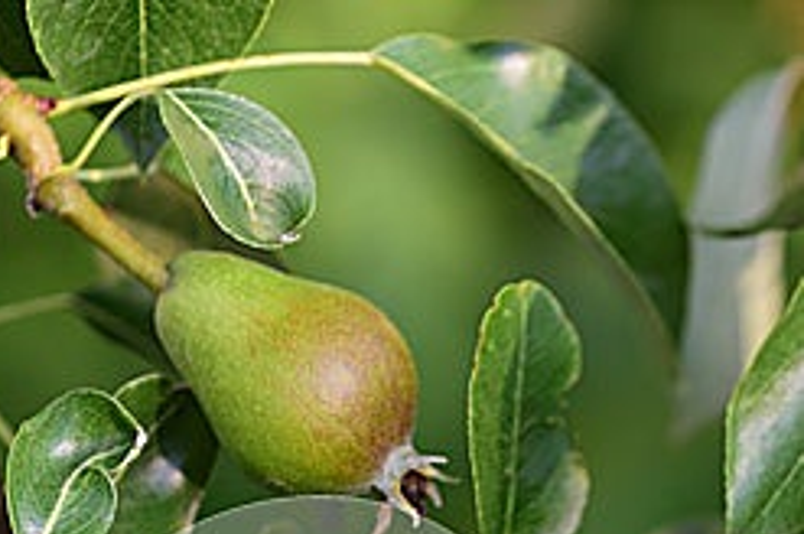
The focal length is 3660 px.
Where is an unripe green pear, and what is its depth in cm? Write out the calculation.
Pixel: (297, 379)
Endpoints: (170, 268), (434, 496)
Apparent size = √((434 − 170)² + (496 − 268)²) = 349 px
Real size ≈ 4.6 cm
Distance = focal length × real size / apparent size = 3660 × 4.6 / 349 = 48.2 cm
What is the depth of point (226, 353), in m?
0.49
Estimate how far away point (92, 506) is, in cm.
48.2
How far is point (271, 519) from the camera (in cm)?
53.7
